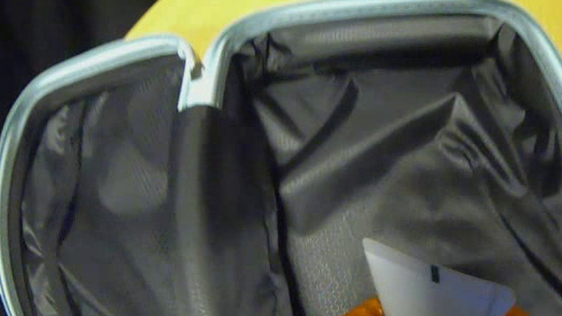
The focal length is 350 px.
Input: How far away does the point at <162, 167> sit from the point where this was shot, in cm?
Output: approximately 21.5 centimetres
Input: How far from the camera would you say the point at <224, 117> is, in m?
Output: approximately 0.203 metres
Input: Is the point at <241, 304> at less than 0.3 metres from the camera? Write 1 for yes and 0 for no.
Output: 1
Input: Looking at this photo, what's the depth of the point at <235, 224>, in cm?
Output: approximately 18.2 centimetres
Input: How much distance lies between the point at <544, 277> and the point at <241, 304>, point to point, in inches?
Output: approximately 7.3 inches
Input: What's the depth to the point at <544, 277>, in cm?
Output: approximately 16.0 centimetres
